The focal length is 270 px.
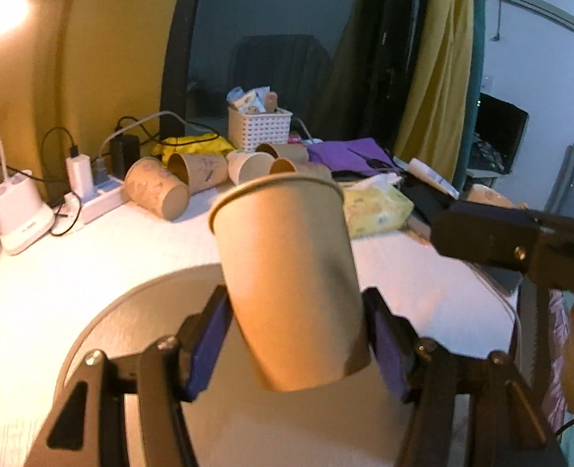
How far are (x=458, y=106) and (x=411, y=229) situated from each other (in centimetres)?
84.9

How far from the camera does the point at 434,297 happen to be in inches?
10.56

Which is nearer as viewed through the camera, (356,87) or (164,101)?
(164,101)

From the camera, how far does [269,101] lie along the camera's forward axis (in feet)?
1.46

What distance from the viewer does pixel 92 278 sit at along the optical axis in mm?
224

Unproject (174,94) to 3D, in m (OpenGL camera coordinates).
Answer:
(-0.217, 0.264, -0.421)

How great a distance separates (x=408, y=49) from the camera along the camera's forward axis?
78.7 cm

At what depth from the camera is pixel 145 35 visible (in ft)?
0.89

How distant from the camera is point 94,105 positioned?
28.3cm

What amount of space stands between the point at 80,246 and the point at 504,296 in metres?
0.57

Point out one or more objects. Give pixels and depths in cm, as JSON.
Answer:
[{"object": "paper cup", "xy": [291, 274], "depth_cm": 9.1}, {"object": "tabletop", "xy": [80, 250], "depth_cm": 25.3}]

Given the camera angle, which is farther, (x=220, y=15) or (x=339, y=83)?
(x=339, y=83)

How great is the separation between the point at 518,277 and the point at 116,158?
0.65 metres

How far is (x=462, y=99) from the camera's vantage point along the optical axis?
80.0 centimetres

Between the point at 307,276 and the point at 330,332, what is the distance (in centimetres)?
2.2

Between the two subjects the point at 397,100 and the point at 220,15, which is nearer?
the point at 220,15

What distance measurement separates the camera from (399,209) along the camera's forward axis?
35.0cm

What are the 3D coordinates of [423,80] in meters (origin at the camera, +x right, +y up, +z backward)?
(0.523, 0.587, -0.789)
